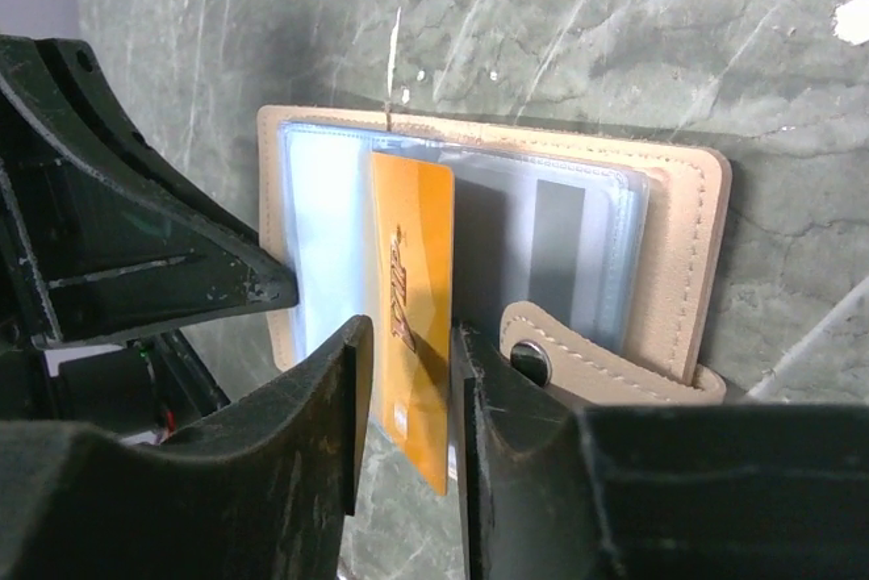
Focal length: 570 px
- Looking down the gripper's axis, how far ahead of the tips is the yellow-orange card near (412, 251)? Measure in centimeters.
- About 1.4 cm.
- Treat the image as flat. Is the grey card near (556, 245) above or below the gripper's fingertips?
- In the image, the grey card near (556, 245) is above the gripper's fingertips.
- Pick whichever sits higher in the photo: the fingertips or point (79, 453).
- In the photo, the fingertips appear higher than point (79, 453).
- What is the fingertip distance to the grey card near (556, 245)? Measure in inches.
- 1.9 in, roughly.
